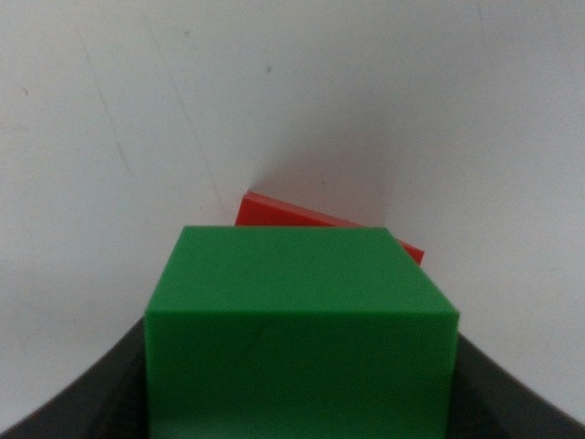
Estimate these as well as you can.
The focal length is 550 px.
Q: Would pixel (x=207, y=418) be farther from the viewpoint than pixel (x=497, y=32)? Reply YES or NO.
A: NO
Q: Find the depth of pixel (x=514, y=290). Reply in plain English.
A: In this image, the depth of pixel (x=514, y=290) is roughly 19.5 centimeters.
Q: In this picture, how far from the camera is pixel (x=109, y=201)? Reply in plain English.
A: Pixel (x=109, y=201) sits 18.0 centimeters from the camera.
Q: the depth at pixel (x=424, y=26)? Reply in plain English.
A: Pixel (x=424, y=26) has a depth from the camera of 18.7 centimeters.
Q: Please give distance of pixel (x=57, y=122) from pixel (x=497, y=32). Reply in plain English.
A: Measured in 3D, the distance from pixel (x=57, y=122) to pixel (x=497, y=32) is 14.8 centimeters.
